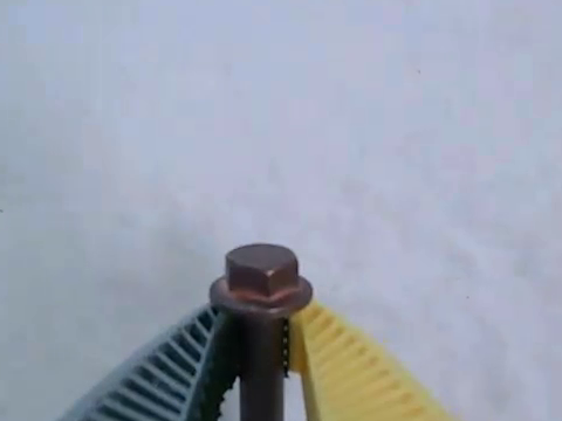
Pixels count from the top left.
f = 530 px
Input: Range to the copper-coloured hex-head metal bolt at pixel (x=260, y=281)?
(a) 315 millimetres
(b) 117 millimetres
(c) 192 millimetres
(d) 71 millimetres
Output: (b) 117 millimetres
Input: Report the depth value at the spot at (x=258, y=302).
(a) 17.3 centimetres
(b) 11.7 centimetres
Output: (b) 11.7 centimetres
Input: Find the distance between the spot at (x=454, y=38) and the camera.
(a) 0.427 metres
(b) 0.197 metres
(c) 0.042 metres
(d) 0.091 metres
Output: (b) 0.197 metres
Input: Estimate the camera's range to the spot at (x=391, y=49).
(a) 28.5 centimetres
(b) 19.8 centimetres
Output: (b) 19.8 centimetres
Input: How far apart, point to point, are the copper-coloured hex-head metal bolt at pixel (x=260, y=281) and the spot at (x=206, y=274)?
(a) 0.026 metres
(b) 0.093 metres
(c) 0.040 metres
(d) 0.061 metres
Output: (d) 0.061 metres
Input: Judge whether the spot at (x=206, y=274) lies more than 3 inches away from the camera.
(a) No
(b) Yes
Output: (b) Yes
